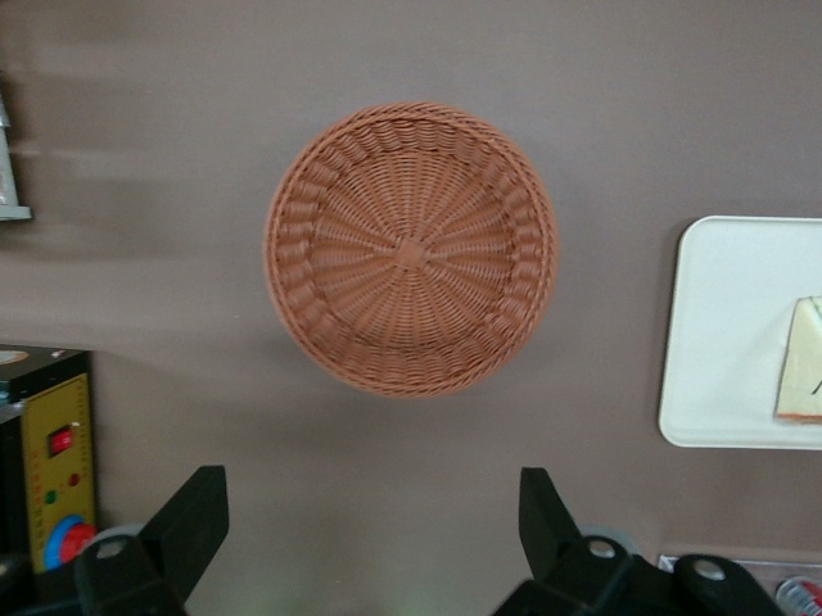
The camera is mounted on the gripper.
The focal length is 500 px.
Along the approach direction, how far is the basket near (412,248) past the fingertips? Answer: 38.7 cm
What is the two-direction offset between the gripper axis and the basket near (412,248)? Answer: right: 1.3 cm and up: 6.1 cm
